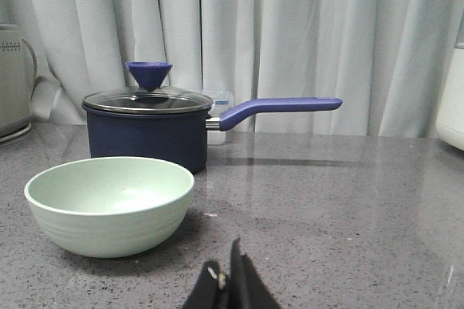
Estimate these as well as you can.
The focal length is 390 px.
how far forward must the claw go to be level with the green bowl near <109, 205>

25.5 centimetres.

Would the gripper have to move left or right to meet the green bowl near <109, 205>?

Left.

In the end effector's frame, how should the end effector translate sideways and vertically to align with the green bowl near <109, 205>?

Left: 11.4 centimetres, down: 8.7 centimetres.

